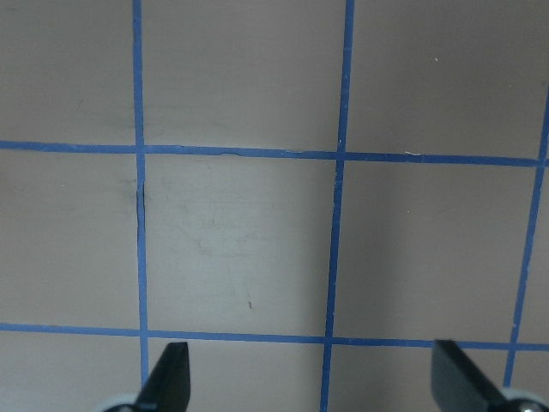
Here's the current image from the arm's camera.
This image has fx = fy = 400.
How far away does the spot at pixel (305, 336) sit from the point where this was shot?
Options: 105.0cm | 51.7cm
51.7cm
What's the camera's distance to the spot at pixel (126, 228)?
Options: 49.6cm | 25.2cm
49.6cm
Work out how far the spot at pixel (389, 301) is from the camera's viewpoint.
Options: 5.7cm | 24.5cm | 11.8cm | 50.8cm
50.8cm
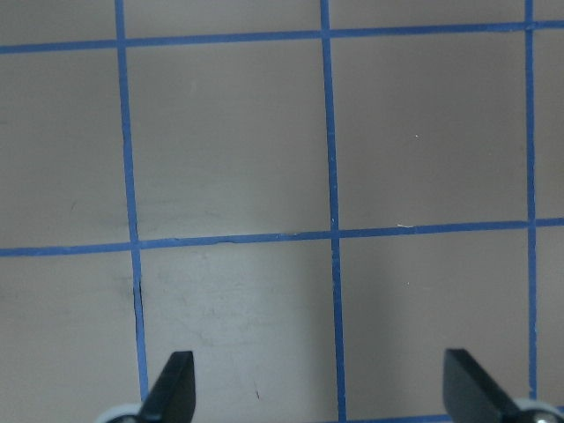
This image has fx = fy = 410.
How far away does the spot at pixel (152, 136) sit from the point where this was shot?
Options: 48.5cm | 20.4cm | 31.4cm
48.5cm
What's the camera's distance to the spot at pixel (415, 159)?
Options: 15.8cm | 87.2cm | 49.3cm | 27.9cm
49.3cm
Work out how far the spot at pixel (158, 44) is from the camera's viewpoint.
Options: 48.0cm | 103.9cm
48.0cm
